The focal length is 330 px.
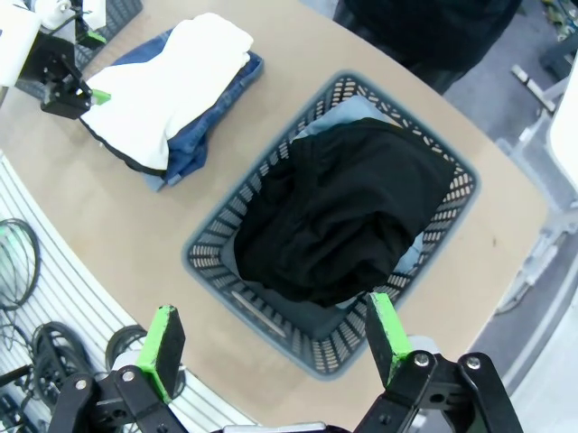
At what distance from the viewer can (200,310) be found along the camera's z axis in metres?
0.462

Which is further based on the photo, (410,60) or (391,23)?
(410,60)

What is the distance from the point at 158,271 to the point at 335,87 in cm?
36.0

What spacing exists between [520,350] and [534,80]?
4.997 feet

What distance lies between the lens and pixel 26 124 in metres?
0.500

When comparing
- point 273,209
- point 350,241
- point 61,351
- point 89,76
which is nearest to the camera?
point 350,241

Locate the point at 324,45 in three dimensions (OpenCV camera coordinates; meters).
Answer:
(0.060, -0.303, 0.497)

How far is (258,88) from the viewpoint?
0.491 meters

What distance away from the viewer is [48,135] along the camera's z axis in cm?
49.5

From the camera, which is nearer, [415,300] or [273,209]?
[273,209]

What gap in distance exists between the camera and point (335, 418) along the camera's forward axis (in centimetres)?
44.2

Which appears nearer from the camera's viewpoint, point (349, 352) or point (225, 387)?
point (349, 352)

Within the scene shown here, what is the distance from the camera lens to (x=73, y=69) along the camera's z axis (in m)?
0.277

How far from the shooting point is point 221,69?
0.432 metres

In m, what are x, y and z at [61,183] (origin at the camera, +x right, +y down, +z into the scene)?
(-0.404, -0.074, 0.485)

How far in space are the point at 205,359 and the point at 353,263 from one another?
28.8 centimetres

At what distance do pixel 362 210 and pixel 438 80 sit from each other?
0.565 metres

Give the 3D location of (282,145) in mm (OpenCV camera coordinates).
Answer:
(-8, -91, 372)

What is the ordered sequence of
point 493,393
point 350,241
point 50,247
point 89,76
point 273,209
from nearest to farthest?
point 493,393
point 350,241
point 273,209
point 89,76
point 50,247

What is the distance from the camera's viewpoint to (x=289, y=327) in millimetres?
424

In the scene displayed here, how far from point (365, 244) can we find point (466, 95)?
154.0 cm

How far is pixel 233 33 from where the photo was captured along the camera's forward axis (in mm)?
427

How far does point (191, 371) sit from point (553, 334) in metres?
1.720
